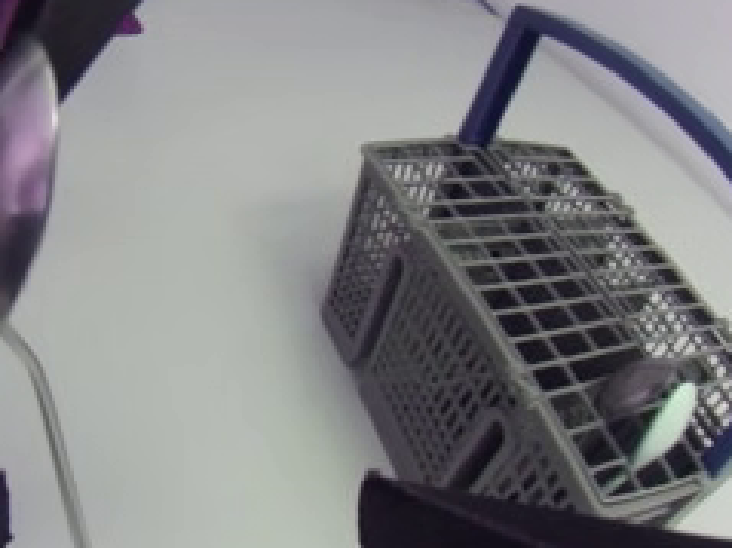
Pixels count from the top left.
Need to know the nearer one: the basket located at (543, 332) or the spoon located at (7, 182).
(A) the basket (B) the spoon
(B)

Check whether the spot at pixel (231, 117) lies at a greater depth than the spot at pixel (491, 436).
(A) Yes (B) No
(A)

Can you tell how far the blue handle located at (696, 127) is from the camera?
(A) 0.135 m (B) 0.074 m (C) 0.248 m (D) 0.040 m
(C)

